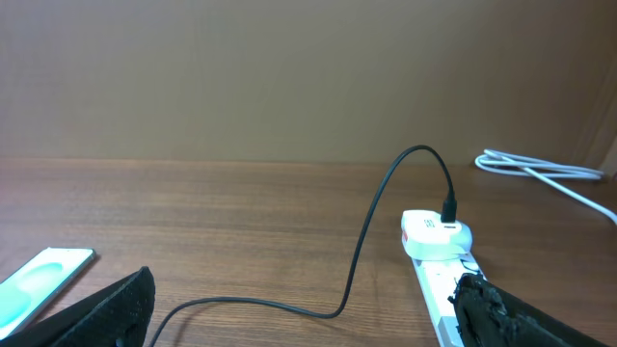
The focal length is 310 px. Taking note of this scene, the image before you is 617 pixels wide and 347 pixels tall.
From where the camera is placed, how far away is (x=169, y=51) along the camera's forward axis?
56.1cm

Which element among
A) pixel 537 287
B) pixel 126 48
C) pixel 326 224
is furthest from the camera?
pixel 126 48

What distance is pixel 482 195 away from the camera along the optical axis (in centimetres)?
51.8

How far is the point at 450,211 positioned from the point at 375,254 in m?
0.10

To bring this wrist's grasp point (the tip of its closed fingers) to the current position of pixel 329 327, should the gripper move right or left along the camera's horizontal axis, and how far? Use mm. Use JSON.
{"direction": "right", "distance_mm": 23}

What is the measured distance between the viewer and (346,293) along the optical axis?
0.31 metres

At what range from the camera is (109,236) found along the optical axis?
0.42 metres

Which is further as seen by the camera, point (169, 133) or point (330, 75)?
point (169, 133)

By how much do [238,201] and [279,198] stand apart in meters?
0.07

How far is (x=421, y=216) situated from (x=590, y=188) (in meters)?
0.41

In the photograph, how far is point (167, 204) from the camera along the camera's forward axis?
495mm

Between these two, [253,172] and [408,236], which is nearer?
[408,236]

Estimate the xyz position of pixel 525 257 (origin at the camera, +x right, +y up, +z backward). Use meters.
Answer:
(0.271, -0.105, -0.380)

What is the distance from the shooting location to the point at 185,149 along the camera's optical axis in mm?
646

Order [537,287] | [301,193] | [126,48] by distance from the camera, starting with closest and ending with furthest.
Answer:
[537,287] → [301,193] → [126,48]

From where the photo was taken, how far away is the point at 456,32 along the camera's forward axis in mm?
524

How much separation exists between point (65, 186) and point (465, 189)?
0.70m

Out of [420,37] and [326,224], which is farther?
[420,37]

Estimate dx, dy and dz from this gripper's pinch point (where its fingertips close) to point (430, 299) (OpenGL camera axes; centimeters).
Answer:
(12.3, -9.0, -21.1)

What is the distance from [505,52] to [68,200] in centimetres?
77.4

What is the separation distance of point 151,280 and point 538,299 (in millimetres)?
382

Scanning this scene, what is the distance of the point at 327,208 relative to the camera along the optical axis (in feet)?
1.58

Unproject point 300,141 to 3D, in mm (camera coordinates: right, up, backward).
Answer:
(-10, 63, -625)

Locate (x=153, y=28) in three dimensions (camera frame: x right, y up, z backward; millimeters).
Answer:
(-266, 253, -544)

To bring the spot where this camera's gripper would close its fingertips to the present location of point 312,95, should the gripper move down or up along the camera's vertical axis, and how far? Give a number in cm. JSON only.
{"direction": "up", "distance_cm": 17.8}

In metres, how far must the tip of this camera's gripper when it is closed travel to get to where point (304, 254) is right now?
0.30

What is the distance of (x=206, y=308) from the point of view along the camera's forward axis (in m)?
0.31
